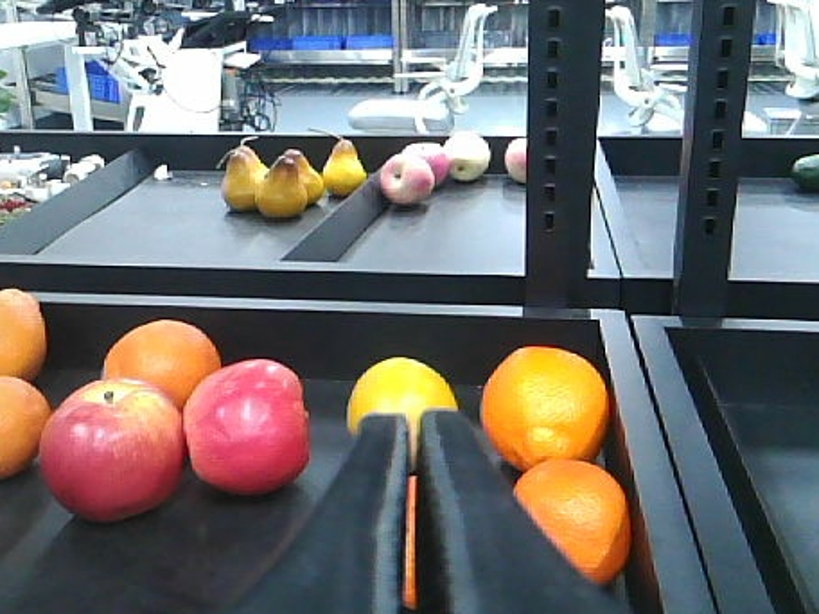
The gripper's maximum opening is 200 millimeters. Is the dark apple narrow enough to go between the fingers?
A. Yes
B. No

A

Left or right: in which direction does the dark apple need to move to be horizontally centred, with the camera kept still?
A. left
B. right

B

